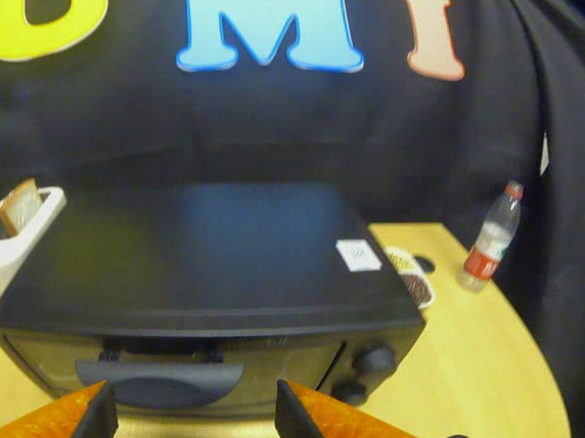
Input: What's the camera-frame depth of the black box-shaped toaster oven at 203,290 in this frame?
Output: 20.7 centimetres
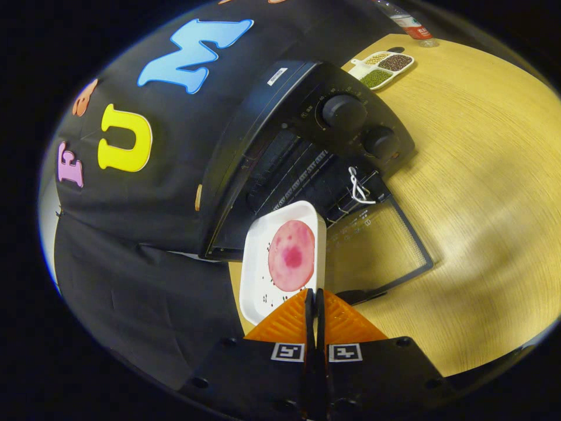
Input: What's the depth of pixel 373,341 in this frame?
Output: 5.5 centimetres
